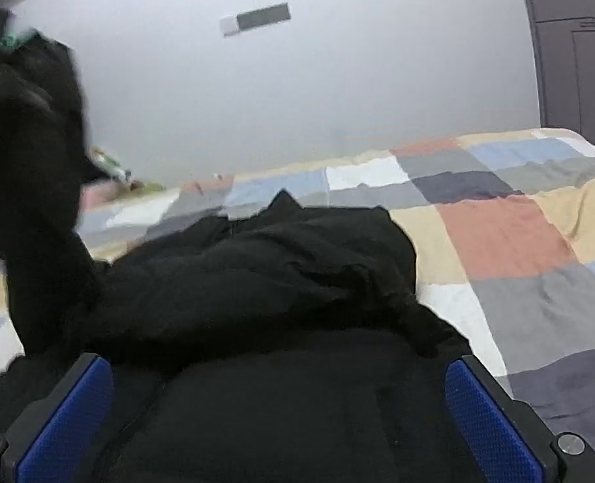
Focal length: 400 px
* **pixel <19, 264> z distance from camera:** 0.35 m.
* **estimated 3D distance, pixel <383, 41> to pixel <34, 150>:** 1.83 m.
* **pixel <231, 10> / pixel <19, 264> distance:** 1.82 m.
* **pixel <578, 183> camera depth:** 0.63 m.
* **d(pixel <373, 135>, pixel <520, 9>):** 1.09 m.
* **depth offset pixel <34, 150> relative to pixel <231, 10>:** -1.43 m.
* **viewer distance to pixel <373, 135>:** 1.98 m.
